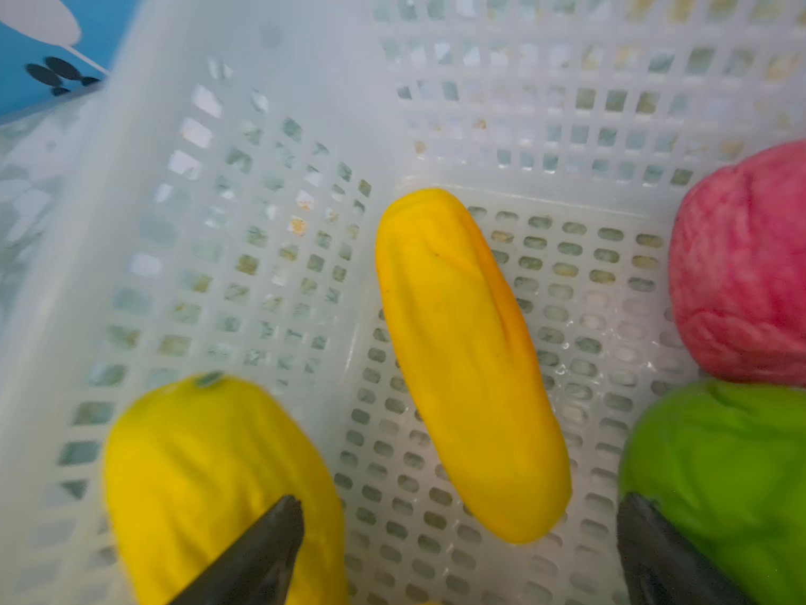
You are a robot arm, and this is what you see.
**Question:** Compute the lateral displacement of the white perforated basket at pixel (251, 220) from the center of the fingertips. Answer in a sentence.
**Answer:** The side offset from the fingertips to the white perforated basket at pixel (251, 220) works out to 7.5 centimetres left.

**Question:** How far in front of the end effector tip, along its axis, is the white perforated basket at pixel (251, 220)? Answer in a sentence.
**Answer:** Along where the gripper points, the separation between its tips and the white perforated basket at pixel (251, 220) is 7.1 centimetres.

